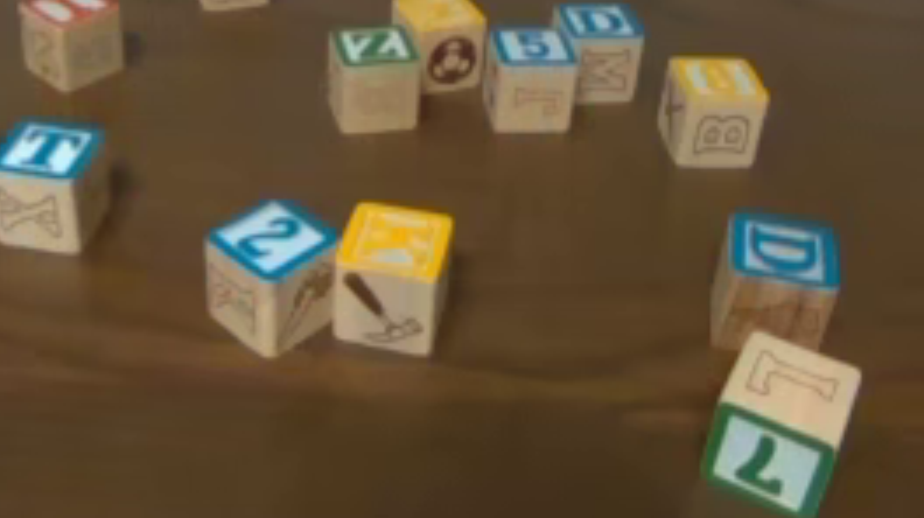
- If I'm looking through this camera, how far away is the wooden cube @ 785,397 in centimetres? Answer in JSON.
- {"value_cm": 28.7}
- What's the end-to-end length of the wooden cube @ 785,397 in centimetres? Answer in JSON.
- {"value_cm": 4.1}
